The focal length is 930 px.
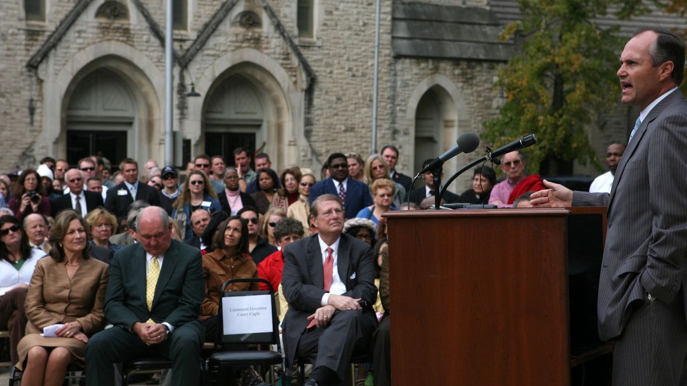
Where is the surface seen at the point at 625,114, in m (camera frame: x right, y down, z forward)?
(8.54, -2.36, 28.08)

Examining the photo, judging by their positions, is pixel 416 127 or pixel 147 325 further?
pixel 416 127

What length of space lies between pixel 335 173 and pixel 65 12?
1246 cm

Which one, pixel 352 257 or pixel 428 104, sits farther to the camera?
pixel 428 104

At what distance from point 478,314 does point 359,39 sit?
69.7ft

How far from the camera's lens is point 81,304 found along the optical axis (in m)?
7.35

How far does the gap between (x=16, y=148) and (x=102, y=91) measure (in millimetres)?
2585

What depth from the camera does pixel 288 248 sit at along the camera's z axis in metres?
7.38

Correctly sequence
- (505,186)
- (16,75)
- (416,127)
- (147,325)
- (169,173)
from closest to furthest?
(147,325) → (505,186) → (169,173) → (16,75) → (416,127)

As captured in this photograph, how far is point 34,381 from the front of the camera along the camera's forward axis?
6.84 meters

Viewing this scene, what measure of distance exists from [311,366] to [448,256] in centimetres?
469

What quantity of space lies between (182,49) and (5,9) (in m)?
4.14

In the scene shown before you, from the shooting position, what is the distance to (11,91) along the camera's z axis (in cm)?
2084

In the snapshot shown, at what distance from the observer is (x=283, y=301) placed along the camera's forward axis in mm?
8008

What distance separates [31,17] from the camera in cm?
2117

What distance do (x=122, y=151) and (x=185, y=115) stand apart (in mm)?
1839

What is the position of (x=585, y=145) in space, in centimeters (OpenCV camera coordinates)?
(621, -123, 2383)

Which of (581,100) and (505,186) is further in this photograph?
(581,100)

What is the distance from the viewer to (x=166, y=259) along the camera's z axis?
7.23m

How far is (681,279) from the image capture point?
380cm

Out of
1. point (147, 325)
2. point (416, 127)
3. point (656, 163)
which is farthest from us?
point (416, 127)

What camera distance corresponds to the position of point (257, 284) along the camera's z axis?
8.00 metres

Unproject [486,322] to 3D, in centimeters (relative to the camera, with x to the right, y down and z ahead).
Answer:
(62, 56, 400)
